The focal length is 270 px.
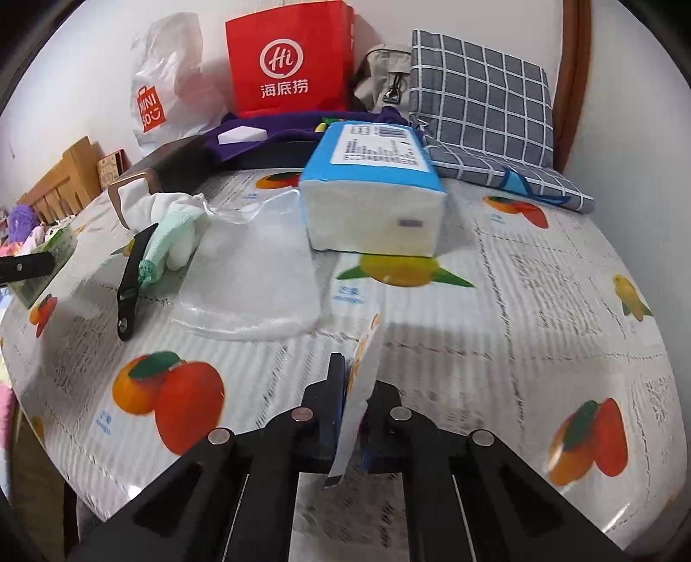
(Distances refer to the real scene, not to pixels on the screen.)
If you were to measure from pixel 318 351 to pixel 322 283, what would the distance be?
0.05 m

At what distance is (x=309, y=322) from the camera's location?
14.4cm

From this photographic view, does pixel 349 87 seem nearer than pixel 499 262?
No

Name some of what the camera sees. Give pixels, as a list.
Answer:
- thin fruit-print sachet (365, 359)

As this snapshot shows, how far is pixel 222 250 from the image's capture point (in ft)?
0.58

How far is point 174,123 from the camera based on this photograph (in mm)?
361

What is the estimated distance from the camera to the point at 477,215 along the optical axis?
8.80 inches

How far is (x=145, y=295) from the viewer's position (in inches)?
6.13

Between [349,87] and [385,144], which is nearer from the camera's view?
[385,144]

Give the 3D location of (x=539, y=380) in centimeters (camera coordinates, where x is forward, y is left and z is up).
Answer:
(11.5, -10.5, -4.8)

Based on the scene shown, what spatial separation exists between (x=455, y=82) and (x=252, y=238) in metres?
0.38

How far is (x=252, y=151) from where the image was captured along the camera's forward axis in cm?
27.6

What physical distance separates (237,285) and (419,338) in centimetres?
11.7

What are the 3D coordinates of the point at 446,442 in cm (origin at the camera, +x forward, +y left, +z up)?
(6.8, -2.9, -4.5)

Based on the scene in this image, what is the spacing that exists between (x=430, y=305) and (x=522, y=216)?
7.06 inches

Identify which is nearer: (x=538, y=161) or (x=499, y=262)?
(x=499, y=262)

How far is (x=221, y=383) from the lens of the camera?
0.12 m

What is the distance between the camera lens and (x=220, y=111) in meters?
0.41
